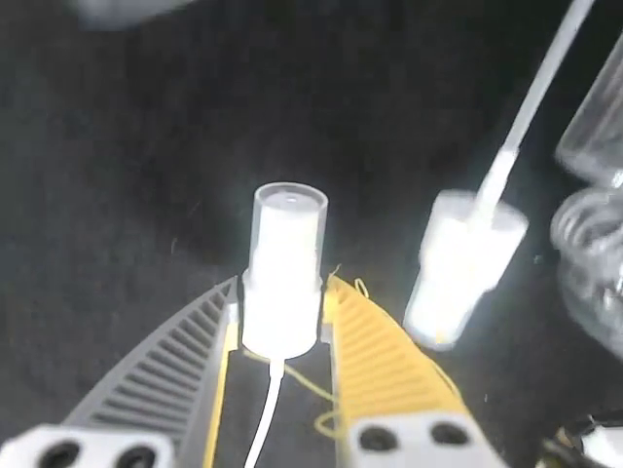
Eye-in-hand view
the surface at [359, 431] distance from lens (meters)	0.078
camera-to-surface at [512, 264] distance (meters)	0.147
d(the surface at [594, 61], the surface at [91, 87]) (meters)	0.130
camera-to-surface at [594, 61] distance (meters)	0.116
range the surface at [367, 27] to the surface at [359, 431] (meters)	0.091
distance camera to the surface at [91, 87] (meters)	0.111
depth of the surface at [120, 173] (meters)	0.122
